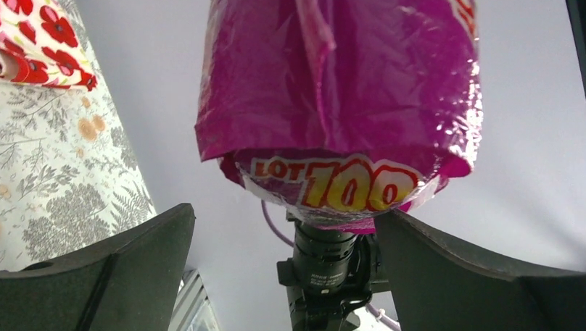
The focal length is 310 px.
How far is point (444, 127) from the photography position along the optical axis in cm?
7.6

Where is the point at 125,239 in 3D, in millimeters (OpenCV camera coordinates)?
(-52, 23, 95)

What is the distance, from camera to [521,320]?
5.8 centimetres

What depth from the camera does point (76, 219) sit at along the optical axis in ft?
1.377

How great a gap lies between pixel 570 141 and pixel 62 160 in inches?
36.74

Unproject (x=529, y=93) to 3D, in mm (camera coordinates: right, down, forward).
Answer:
(489, -150, 643)

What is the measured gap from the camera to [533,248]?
0.692 m

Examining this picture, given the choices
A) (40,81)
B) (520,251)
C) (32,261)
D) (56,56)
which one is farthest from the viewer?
(520,251)

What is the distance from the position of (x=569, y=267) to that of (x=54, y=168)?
39.57 inches

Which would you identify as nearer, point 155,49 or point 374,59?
point 374,59

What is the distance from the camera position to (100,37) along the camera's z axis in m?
0.655

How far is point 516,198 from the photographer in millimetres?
676

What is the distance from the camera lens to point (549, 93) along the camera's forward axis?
64.1 centimetres

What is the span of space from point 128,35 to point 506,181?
2.868 feet

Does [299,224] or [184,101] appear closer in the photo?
[299,224]

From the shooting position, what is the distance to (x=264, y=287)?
73.6cm

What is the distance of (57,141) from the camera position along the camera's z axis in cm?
43.1

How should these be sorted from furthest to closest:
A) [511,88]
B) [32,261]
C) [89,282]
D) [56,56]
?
[511,88]
[56,56]
[32,261]
[89,282]

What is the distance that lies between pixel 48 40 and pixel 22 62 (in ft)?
0.354

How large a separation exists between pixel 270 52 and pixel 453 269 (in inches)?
2.82

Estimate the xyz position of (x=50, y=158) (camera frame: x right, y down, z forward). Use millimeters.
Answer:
(-325, -10, 409)

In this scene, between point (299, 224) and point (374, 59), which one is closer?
point (374, 59)

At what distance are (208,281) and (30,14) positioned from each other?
0.600 m
